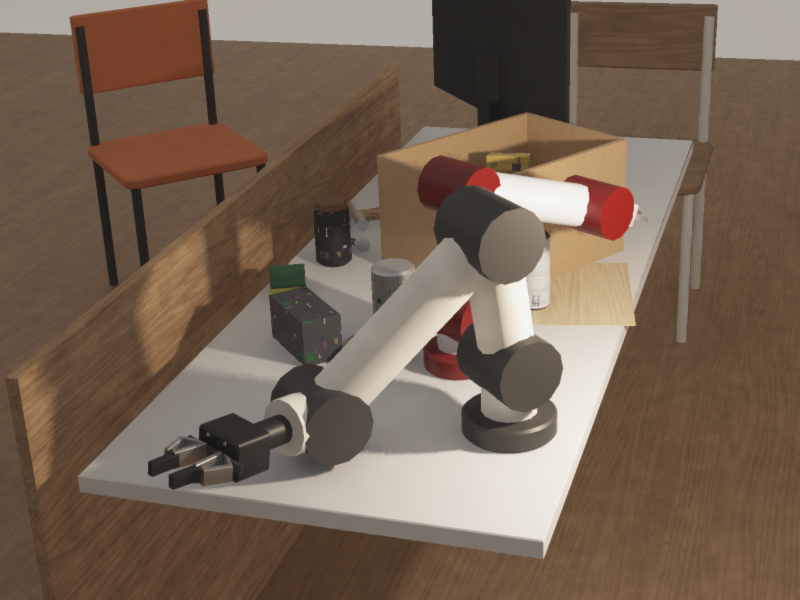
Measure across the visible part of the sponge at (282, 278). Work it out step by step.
Real size ≈ 6.1 cm
Edge pixels: (270, 279), (304, 277)
Apparent size = √((304 - 270)² + (279 - 277)²) = 34 px
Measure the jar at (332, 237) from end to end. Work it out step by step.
Real size ≈ 13.5 cm
Edge pixels: (330, 194), (334, 266)
Apparent size = √((334 - 330)² + (266 - 194)²) = 72 px
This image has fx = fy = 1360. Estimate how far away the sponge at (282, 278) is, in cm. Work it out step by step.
Depth = focal length × real size / apparent size = 1360 × 6.1 / 34 = 244.0 cm
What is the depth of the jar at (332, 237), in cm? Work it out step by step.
Depth = focal length × real size / apparent size = 1360 × 13.5 / 72 = 255.0 cm
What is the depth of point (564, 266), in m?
2.477
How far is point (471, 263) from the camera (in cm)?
178.7
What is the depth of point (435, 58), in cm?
315.9
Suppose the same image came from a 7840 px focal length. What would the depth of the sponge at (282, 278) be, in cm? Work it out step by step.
Depth = focal length × real size / apparent size = 7840 × 6.1 / 34 = 1406.6 cm
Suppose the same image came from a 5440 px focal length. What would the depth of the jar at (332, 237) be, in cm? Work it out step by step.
Depth = focal length × real size / apparent size = 5440 × 13.5 / 72 = 1020.0 cm
